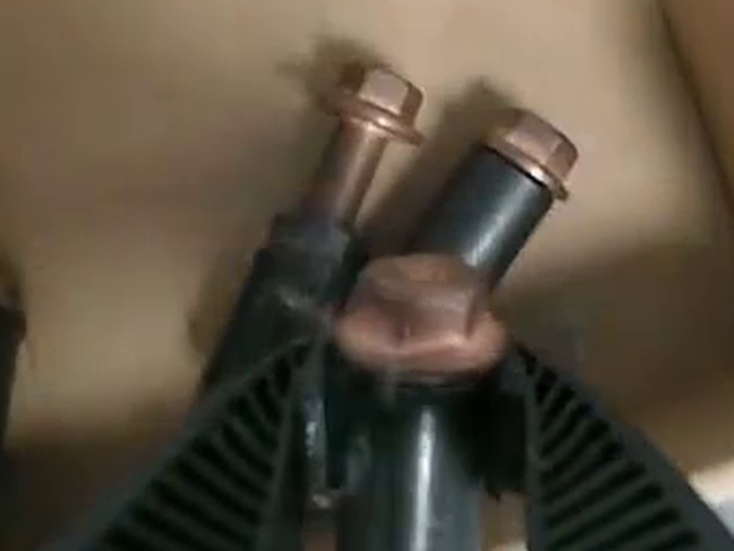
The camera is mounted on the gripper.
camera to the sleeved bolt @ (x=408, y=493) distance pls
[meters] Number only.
0.12

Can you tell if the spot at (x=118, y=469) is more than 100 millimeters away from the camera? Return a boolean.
True

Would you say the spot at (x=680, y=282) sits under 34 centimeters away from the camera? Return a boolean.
True

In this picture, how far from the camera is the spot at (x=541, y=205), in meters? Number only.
0.18

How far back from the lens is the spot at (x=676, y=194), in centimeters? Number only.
19

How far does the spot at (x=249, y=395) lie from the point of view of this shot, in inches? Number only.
4

